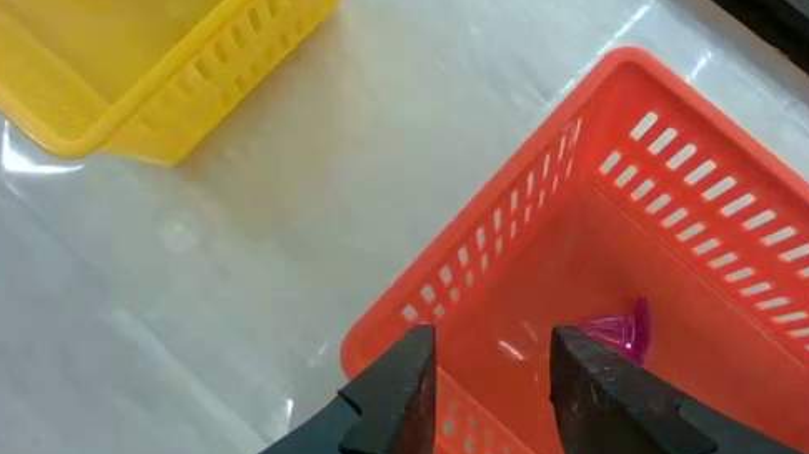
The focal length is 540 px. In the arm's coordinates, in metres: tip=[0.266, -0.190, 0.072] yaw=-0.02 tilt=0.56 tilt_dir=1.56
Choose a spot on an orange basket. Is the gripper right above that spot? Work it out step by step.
Orange basket: at (791, 301)
Where the gripper would land: (489, 365)
Offset right in the image ≈ 0.095 m
Offset up in the image ≈ 0.020 m
Image right, in the arm's axes = (cos(yaw), sin(yaw)) = (cos(-0.02), sin(-0.02)) = (1.000, -0.020)
Image up, in the arm's axes = (-sin(yaw), cos(yaw)) = (0.020, 1.000)
Move = offset right * image right + offset up * image up = 0.095 * (1.000, -0.020) + 0.020 * (0.020, 1.000) = (0.095, 0.018) m
Target = tip + move = (0.266, -0.190) + (0.095, 0.018) = (0.361, -0.172) m
Length of the move = sqrt(0.095^2 + 0.018^2) = 0.097 m
Lined up (within 0.02 m)? 0.097 >= 0.02, so no
